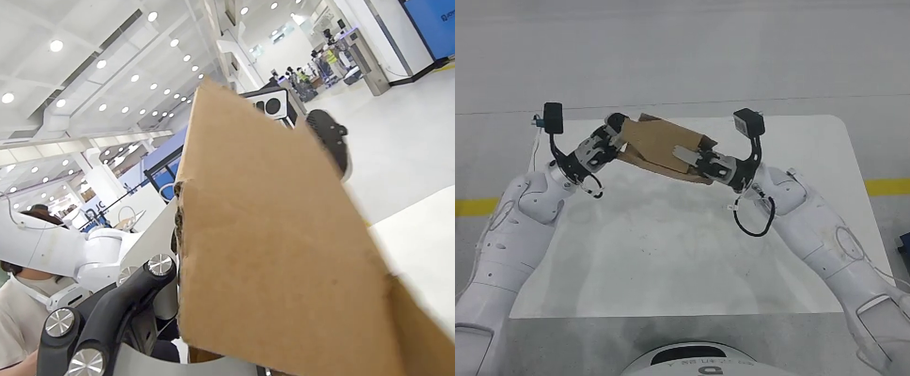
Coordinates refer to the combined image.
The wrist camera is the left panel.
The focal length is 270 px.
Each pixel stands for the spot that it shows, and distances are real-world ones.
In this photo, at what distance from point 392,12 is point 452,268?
3.974 meters

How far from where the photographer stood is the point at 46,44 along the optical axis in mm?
3513

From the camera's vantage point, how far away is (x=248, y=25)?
5.310 meters

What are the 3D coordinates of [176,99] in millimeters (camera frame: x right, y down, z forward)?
(-1171, -1853, 5500)

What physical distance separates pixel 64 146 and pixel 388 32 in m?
5.657

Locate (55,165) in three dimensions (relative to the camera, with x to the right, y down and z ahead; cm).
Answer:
(-349.4, -41.2, 488.5)

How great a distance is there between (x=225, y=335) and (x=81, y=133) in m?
6.214

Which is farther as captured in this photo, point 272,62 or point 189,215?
point 272,62

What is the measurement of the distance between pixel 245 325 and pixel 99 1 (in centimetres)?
484.2

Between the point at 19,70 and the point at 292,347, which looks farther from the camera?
the point at 19,70

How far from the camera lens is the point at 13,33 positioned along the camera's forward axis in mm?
3028

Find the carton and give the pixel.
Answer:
(269, 258)

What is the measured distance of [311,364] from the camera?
6.4cm

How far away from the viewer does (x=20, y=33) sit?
310.0 centimetres

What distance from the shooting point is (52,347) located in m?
0.062

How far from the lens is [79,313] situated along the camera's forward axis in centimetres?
7.3

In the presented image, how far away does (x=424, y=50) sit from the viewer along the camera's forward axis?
11.023 feet
